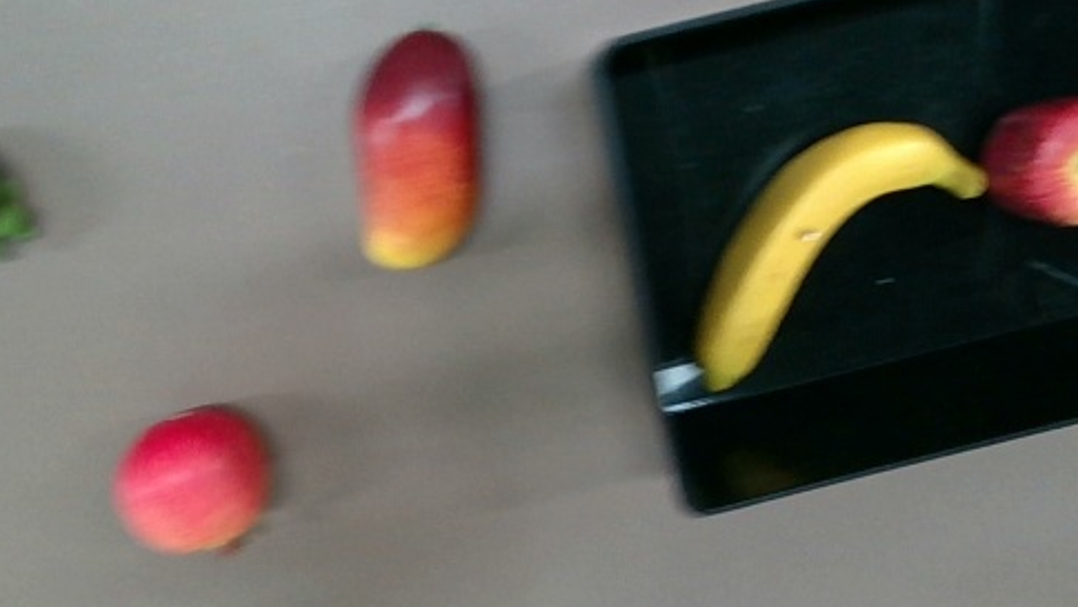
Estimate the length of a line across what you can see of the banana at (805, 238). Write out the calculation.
True size ≈ 16.3 cm
Endpoints: (698, 321), (939, 135)
Size in pixels = √((939 - 698)² + (321 - 135)²) = 304 px
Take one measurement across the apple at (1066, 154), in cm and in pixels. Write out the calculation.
True size ≈ 6.5 cm
Endpoints: (1066, 98), (1066, 225)
Size in pixels = 225 - 98 = 127 px
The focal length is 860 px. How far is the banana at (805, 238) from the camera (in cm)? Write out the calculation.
Distance from the camera = focal length × true size / size in pixels = 860 × 16.3 / 304 = 46.1 cm
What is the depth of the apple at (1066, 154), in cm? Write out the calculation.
Distance from the camera = focal length × true size / size in pixels = 860 × 6.5 / 127 = 44.0 cm
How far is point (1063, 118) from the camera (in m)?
0.43
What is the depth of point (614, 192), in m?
0.49
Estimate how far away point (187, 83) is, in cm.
45.2
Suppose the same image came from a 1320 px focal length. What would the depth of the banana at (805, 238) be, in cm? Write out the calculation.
Distance from the camera = focal length × true size / size in pixels = 1320 × 16.3 / 304 = 70.8 cm
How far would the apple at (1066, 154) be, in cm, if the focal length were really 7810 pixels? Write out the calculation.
Distance from the camera = focal length × true size / size in pixels = 7810 × 6.5 / 127 = 399.7 cm
